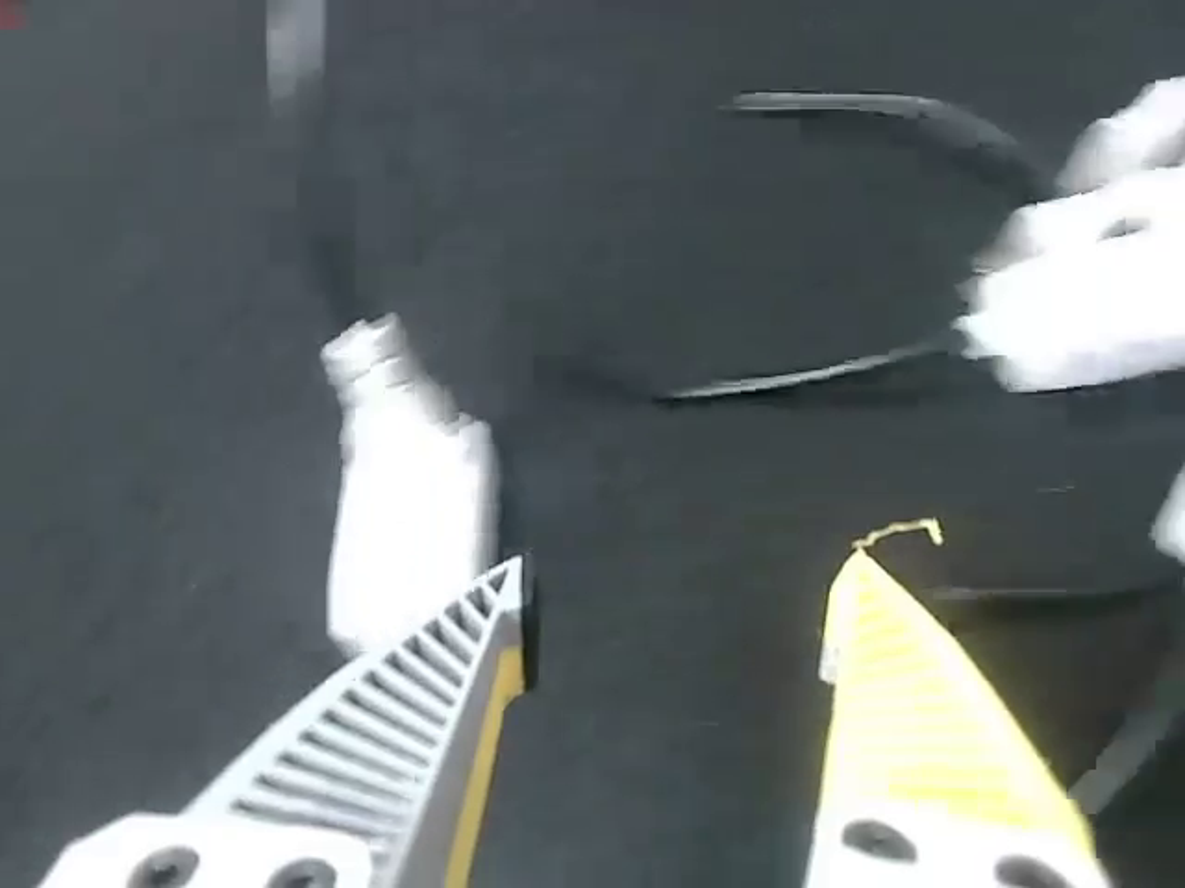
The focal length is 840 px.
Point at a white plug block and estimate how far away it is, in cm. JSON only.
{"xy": [417, 513], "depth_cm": 19.0}
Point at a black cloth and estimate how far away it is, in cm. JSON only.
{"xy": [574, 230], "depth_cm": 25.8}
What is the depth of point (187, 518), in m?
0.23
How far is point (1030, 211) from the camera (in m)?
0.21
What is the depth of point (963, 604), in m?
0.18
